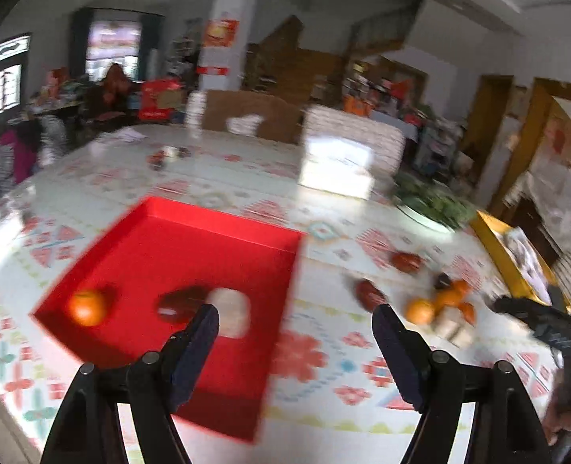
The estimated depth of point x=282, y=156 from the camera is 618 millimetres.
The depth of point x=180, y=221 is 318 millimetres.
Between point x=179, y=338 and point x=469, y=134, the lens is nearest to point x=179, y=338.
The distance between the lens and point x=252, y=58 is 2950 millimetres.
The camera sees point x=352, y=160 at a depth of 476 millimetres.
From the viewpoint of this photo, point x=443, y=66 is 3168 millimetres away.
